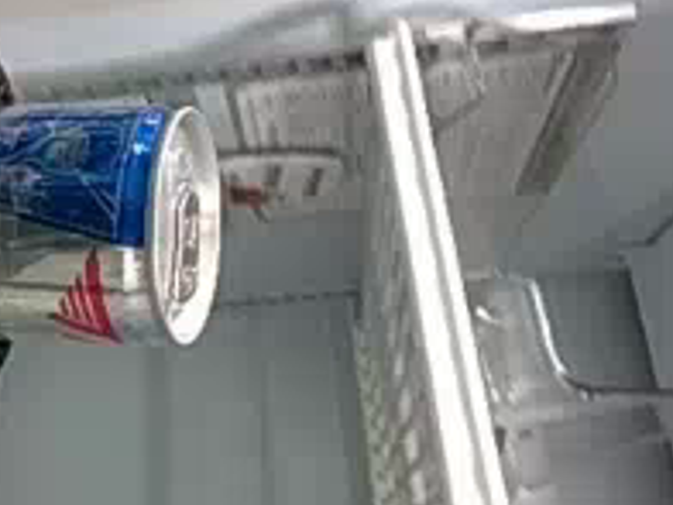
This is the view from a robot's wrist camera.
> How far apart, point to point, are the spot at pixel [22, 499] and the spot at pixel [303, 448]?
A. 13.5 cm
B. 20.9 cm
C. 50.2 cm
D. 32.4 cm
B
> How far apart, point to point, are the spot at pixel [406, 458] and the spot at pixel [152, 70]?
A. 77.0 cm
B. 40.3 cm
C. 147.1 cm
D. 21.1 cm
D
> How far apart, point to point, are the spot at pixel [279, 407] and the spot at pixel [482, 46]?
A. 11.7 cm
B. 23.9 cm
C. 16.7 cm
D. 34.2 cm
D
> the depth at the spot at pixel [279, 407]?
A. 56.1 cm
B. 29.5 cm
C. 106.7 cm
A
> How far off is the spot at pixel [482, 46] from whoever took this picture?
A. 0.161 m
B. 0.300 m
B
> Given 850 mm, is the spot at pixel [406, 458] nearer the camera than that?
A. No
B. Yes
B
